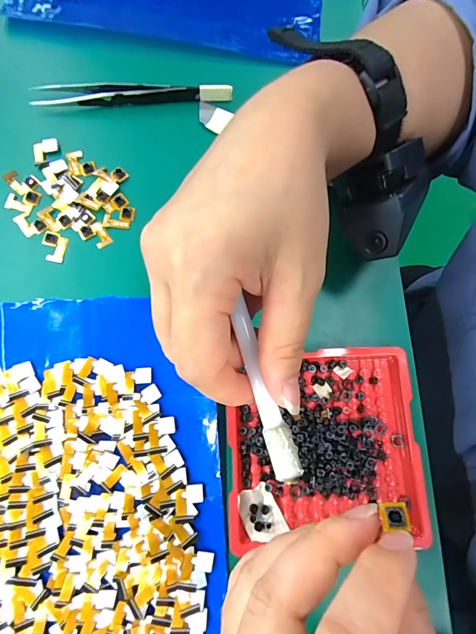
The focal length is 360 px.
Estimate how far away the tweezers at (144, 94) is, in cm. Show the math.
Edge pixels: (33, 90), (233, 90)
Real size across the view ≈ 13.1 cm
Apparent size = 233 - 33 = 200 px
Distance from the camera = focal length * real size / apparent size = 360 * 13.1 / 200 = 23.6 cm
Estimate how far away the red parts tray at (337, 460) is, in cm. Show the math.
Edge pixels: (402, 349), (234, 555)
Real size across the view ≈ 14.3 cm
Apparent size = sqrt((402 - 234)^2 + (555 - 349)^2) = 266 px
Distance from the camera = focal length * real size / apparent size = 360 * 14.3 / 266 = 19.4 cm
